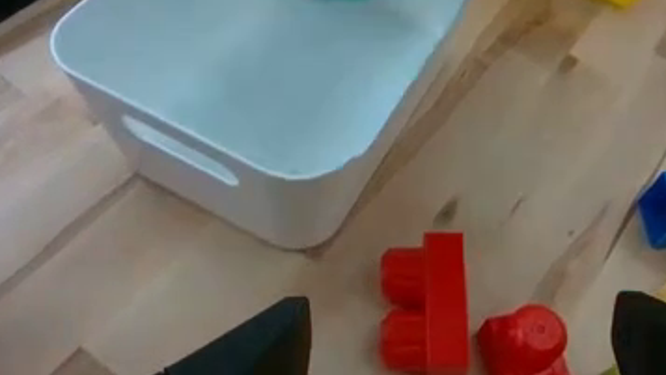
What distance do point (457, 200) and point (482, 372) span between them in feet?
0.311

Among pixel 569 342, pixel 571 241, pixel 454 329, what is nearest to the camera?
pixel 454 329

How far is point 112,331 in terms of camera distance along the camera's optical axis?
0.941ft

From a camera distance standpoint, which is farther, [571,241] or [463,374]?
[571,241]

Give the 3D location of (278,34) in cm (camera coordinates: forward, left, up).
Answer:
(38.2, 3.2, 9.3)

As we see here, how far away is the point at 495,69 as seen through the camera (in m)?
0.379

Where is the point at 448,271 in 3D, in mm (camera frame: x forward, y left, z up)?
(268, -53, -38)

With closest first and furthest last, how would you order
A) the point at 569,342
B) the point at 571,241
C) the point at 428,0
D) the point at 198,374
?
1. the point at 198,374
2. the point at 569,342
3. the point at 571,241
4. the point at 428,0

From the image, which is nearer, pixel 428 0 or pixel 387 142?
pixel 387 142

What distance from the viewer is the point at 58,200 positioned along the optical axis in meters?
0.323

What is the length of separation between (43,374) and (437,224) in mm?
196

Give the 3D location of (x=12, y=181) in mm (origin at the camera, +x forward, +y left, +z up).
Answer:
(327, 161, 2)

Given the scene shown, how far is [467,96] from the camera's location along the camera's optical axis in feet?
1.204

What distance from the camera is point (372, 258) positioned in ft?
1.011

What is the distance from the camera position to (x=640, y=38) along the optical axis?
0.400m

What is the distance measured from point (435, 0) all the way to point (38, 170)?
24.1cm

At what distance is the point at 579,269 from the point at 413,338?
4.30 inches

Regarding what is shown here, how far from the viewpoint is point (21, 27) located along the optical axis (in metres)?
0.384

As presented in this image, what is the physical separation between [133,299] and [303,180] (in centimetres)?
11.4

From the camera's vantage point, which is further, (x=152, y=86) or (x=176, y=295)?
(x=152, y=86)

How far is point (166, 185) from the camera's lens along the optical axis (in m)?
0.320

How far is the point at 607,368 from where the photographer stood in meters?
0.278

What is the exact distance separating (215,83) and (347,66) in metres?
0.078
